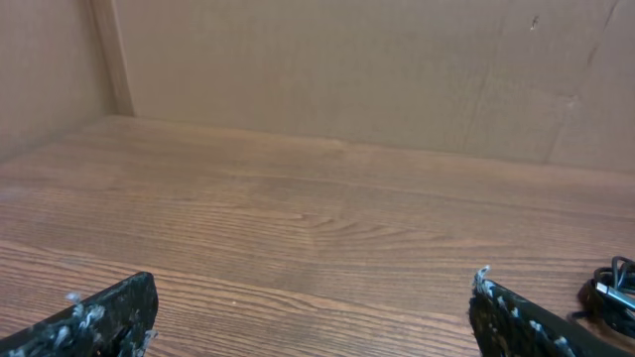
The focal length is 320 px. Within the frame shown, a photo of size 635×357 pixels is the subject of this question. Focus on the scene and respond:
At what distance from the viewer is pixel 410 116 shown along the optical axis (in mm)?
585

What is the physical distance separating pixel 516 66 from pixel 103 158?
687 millimetres

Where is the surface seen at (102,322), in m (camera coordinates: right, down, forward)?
(-0.049, 0.032, 0.072)

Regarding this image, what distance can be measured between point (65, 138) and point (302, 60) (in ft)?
1.47

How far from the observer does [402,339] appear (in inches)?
10.46

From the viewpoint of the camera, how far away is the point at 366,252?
0.35 meters

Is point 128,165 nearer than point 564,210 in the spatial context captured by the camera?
No

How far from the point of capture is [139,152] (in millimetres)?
543

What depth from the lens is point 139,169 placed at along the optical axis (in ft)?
1.61

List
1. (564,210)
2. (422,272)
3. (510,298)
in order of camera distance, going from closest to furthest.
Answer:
(510,298)
(422,272)
(564,210)

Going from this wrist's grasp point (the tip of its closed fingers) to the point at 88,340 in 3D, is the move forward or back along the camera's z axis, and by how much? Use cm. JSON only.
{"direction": "back", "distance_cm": 2.7}

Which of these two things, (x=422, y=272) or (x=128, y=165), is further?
(x=128, y=165)

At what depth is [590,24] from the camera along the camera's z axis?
1.564 ft

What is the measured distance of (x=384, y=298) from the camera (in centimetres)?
30.1

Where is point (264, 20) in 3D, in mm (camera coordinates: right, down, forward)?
(-93, -273, 551)

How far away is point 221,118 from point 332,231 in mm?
390

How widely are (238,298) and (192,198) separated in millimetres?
185

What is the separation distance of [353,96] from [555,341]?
0.55 meters

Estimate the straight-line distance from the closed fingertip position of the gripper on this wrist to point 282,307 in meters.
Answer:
0.21

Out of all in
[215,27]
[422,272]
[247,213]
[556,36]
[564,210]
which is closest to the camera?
[422,272]

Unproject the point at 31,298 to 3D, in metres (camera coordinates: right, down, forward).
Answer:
(-0.255, 0.107, 0.284)

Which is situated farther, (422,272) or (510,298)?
(422,272)

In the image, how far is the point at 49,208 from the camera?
1.300 ft

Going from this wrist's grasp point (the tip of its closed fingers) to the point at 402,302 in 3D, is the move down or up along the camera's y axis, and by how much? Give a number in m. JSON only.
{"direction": "down", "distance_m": 0.081}

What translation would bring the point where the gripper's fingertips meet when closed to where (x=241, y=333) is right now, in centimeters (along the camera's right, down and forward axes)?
(-6.2, 9.4, 16.9)

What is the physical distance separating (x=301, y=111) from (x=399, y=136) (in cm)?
19.2

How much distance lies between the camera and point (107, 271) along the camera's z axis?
1.034 feet
